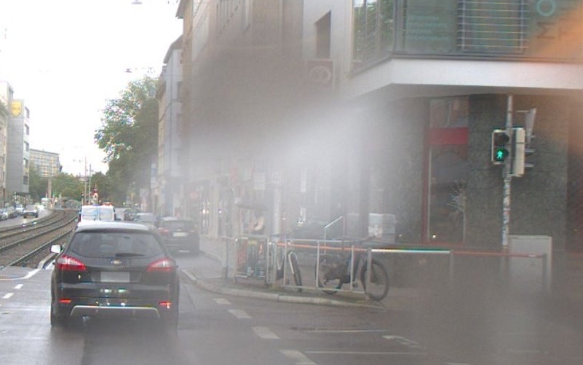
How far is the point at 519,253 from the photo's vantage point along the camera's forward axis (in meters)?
21.5

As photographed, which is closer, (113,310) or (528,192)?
(113,310)

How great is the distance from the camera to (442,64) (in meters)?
22.9

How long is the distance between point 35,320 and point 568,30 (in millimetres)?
11549

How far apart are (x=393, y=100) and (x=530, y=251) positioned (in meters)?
4.57

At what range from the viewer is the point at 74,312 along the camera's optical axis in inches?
593

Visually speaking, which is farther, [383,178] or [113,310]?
[383,178]

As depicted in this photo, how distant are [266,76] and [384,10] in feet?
55.1

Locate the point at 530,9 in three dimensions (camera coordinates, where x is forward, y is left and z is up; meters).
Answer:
(23.37, -4.53, 3.16)

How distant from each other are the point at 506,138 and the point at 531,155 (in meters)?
1.05

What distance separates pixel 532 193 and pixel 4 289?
1074 centimetres

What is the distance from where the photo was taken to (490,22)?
2321cm

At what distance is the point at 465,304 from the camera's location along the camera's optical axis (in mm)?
21968

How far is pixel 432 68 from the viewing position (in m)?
22.9

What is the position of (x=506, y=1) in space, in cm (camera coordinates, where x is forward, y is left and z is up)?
(2332, -408, 330)

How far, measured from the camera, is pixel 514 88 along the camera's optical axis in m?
23.5

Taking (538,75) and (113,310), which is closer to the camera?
(113,310)

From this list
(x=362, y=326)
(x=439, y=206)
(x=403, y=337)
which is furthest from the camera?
(x=439, y=206)

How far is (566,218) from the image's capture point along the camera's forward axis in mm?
26203

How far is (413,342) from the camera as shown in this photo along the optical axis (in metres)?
15.8

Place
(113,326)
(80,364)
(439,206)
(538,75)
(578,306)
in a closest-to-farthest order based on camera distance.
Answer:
(80,364) < (113,326) < (578,306) < (538,75) < (439,206)

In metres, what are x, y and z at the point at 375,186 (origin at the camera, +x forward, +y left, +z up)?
(29.01, -2.03, -0.11)

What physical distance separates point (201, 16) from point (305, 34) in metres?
41.2
